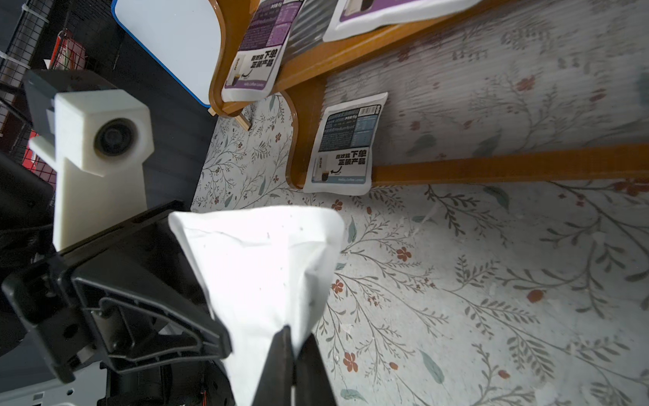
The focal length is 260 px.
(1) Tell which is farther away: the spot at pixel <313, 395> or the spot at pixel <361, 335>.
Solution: spot at pixel <361, 335>
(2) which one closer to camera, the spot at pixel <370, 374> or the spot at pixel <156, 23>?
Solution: spot at pixel <370, 374>
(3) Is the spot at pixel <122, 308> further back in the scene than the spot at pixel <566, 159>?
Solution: No
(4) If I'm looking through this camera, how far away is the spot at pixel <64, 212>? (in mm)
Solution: 114
